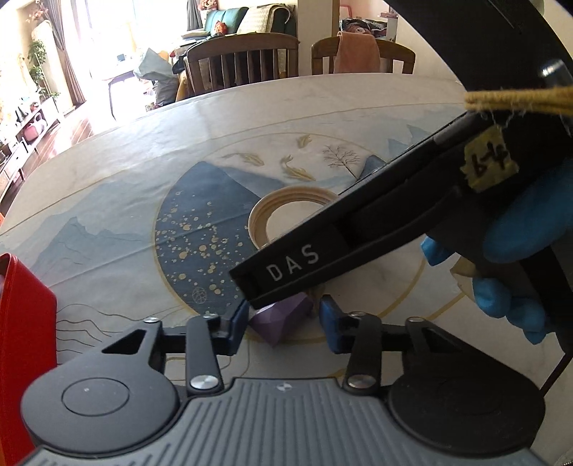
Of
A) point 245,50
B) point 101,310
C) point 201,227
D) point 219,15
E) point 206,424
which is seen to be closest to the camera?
point 206,424

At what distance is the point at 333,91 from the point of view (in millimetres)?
405

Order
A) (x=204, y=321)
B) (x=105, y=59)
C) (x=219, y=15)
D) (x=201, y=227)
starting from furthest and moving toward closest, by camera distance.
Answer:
(x=105, y=59)
(x=219, y=15)
(x=201, y=227)
(x=204, y=321)

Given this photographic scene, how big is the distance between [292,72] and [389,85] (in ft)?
2.195

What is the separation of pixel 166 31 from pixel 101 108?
1663 millimetres

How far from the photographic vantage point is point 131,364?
6.0cm

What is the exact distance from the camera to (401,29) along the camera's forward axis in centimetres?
80.5

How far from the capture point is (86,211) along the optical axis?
23.8cm

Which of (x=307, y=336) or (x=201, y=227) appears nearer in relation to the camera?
(x=307, y=336)

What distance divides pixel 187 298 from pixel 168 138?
0.244 metres

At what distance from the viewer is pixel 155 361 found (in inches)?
2.78

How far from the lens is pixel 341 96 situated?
389 millimetres

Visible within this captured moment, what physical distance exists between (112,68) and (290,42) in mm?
2801

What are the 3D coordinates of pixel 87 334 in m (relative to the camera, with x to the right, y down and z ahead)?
(-0.147, 0.071, 0.153)

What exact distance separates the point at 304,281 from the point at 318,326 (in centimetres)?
8.8

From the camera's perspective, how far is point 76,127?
2.430 m

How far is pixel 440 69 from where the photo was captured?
0.741 m

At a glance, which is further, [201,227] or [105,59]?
[105,59]

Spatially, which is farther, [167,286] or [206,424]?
[167,286]

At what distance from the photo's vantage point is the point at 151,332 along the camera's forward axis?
8.0 cm

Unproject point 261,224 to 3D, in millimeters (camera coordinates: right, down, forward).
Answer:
(-15, -11, 187)

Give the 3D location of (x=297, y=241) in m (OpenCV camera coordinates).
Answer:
(0.004, 0.000, 0.079)

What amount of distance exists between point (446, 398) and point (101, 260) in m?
0.249
